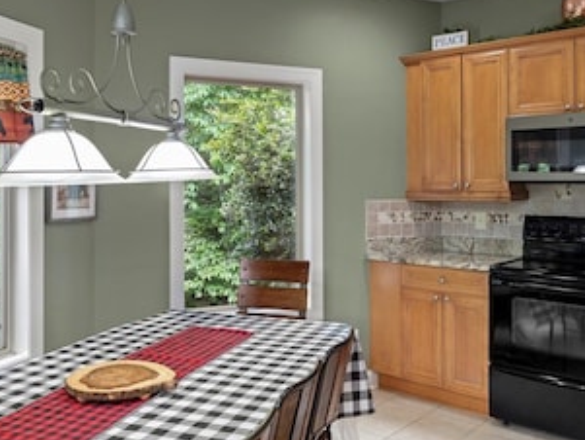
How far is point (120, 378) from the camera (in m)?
1.910
